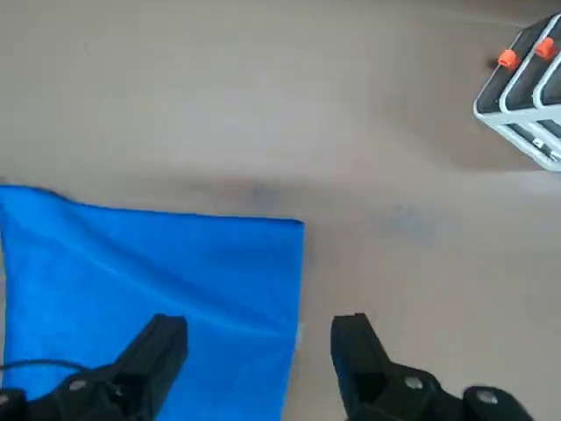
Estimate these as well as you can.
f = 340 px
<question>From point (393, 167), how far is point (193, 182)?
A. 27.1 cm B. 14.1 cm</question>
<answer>A</answer>
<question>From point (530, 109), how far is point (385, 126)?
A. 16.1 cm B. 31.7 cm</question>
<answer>A</answer>
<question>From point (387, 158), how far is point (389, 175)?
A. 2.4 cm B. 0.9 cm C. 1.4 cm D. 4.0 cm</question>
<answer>A</answer>
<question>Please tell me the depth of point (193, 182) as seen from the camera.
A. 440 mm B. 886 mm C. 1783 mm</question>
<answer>A</answer>
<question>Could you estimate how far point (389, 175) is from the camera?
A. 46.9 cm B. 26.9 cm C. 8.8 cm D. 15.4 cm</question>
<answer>A</answer>
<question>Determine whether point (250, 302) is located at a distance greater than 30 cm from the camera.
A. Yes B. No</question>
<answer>A</answer>
